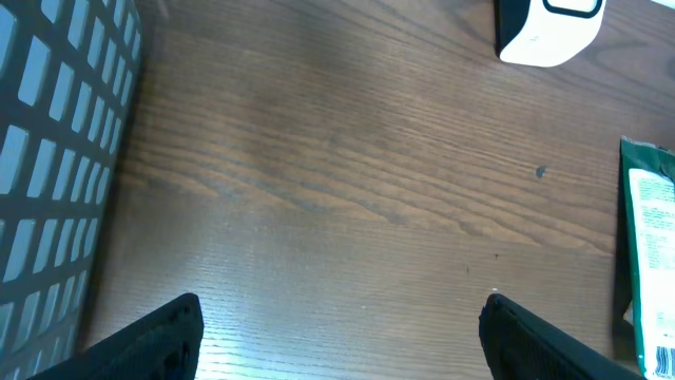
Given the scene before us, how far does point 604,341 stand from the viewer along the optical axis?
1.273 ft

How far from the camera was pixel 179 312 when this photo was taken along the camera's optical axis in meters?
0.09

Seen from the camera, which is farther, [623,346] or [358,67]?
[623,346]

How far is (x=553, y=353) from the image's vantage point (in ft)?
0.22

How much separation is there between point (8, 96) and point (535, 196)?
16.96 inches

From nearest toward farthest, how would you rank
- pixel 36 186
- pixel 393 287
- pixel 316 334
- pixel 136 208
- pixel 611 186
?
pixel 36 186
pixel 136 208
pixel 316 334
pixel 393 287
pixel 611 186

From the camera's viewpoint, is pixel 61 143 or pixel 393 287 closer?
pixel 61 143

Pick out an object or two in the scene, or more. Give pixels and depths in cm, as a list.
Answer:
- scanner [548, 30]: 34.2 cm

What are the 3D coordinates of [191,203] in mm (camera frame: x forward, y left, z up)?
(299, 130, -11)

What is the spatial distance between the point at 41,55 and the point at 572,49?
1.473 feet

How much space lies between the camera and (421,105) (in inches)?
14.24

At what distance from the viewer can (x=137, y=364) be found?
6.9cm

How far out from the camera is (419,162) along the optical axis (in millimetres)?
355

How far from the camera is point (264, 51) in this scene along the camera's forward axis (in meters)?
0.33

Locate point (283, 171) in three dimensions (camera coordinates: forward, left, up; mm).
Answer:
(321, 53, 18)

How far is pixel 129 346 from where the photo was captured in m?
0.07

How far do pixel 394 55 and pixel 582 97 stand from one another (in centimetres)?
24.7

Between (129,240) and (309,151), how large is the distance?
173mm
